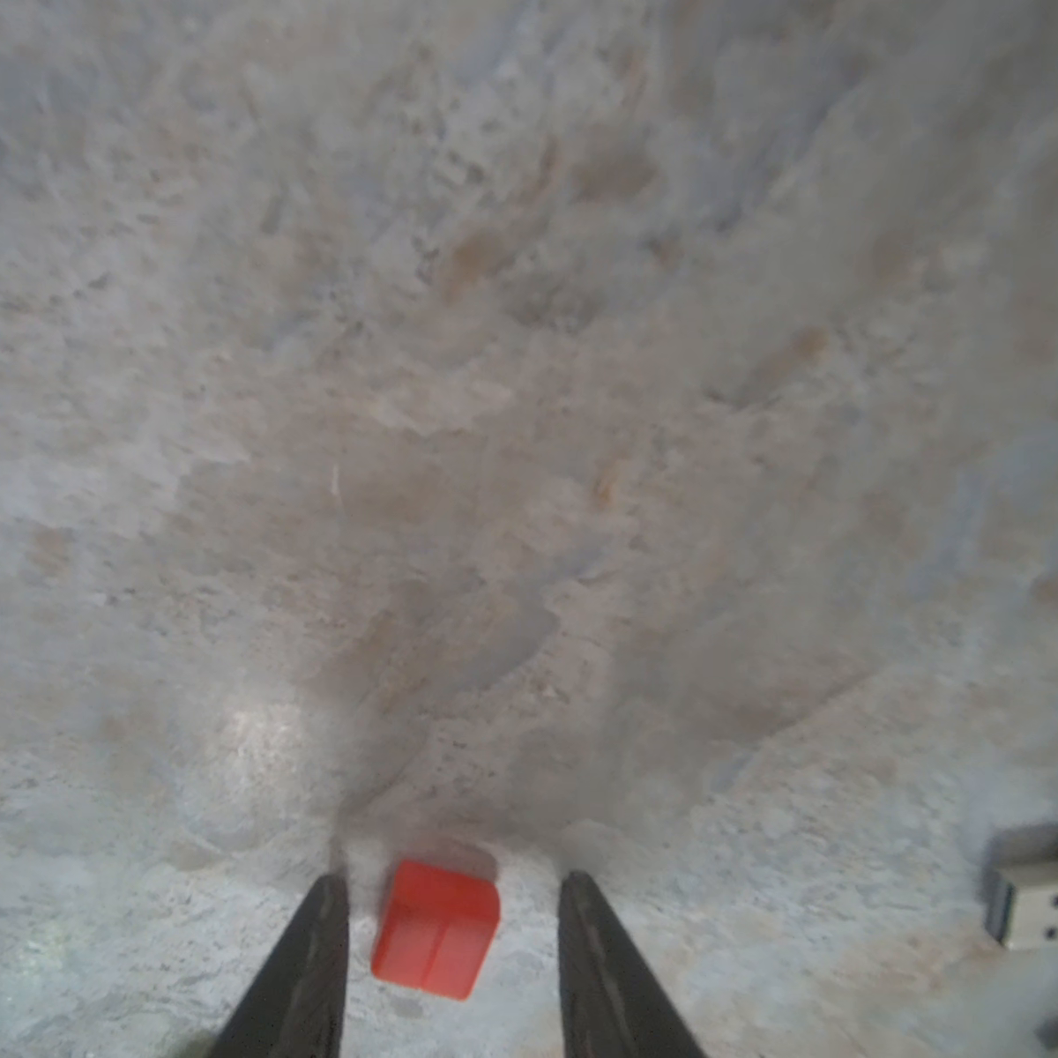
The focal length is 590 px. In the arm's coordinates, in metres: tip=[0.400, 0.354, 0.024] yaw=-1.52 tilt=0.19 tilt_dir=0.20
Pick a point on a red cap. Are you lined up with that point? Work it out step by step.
Red cap: at (435, 926)
Where the gripper would land: (456, 899)
Offset right in the image ≈ -0.003 m
Offset up in the image ≈ 0.000 m
Image right, in the arm's axes = (cos(yaw), sin(yaw)) = (cos(-1.52), sin(-1.52)) = (0.051, -0.999)
Image up, in the arm's axes = (-sin(yaw), cos(yaw)) = (0.999, 0.051)
Move = offset right × image right + offset up × image up = -0.003 × (0.051, -0.999) + 0.000 × (0.999, 0.051) = (0.000, 0.003) m
Target = tip + move = (0.400, 0.354) + (0.000, 0.003) = (0.400, 0.357) m
Distance to move = √(0.000² + 0.003²) = 0.003 m
Lined up (within 0.02 m)? 0.003 < 0.02, so yes
